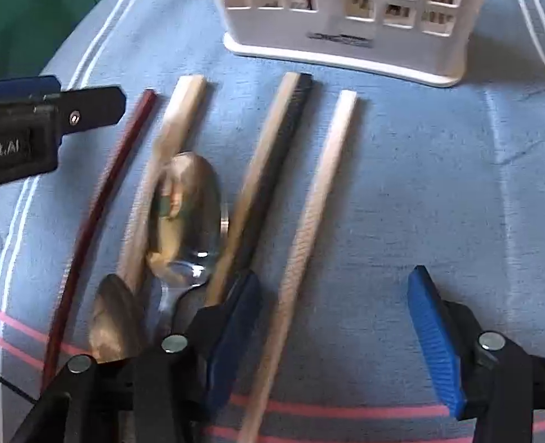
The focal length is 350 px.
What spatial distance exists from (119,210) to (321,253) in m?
0.104

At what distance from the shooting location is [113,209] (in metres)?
0.167

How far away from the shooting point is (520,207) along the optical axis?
0.130m

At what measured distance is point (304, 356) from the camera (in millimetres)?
128

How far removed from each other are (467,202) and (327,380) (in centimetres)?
9.7

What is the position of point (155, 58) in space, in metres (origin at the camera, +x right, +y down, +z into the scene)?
(-0.084, -0.106, 0.207)

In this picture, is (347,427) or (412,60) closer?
(347,427)

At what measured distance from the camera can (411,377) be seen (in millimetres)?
117

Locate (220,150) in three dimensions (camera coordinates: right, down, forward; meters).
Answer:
(-0.026, -0.035, 0.169)

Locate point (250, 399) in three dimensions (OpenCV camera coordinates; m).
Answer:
(-0.011, 0.070, 0.125)

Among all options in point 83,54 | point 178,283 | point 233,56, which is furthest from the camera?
point 83,54

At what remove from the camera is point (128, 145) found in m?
0.178

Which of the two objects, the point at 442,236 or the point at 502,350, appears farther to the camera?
the point at 442,236

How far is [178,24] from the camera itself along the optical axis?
21.8 centimetres

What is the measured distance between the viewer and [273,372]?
0.418 ft

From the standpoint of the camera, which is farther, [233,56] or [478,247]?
[233,56]

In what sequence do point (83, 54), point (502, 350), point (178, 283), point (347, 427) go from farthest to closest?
1. point (83, 54)
2. point (178, 283)
3. point (347, 427)
4. point (502, 350)

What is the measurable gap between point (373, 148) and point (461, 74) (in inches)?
2.91

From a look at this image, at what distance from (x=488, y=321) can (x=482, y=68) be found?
143 mm

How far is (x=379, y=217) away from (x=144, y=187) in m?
0.113

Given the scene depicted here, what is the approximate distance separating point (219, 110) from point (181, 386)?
14.5 cm

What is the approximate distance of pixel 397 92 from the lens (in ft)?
0.542

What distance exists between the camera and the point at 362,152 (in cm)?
15.5
